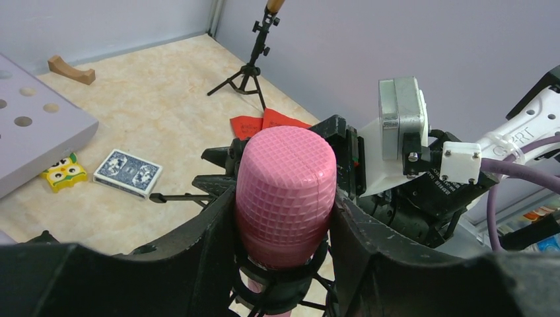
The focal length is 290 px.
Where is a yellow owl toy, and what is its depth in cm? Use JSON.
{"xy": [64, 172], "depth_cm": 44.1}
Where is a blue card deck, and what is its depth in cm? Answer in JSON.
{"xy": [127, 172], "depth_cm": 48.4}
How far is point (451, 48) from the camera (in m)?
0.651
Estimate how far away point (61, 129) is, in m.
0.439
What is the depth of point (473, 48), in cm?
63.0
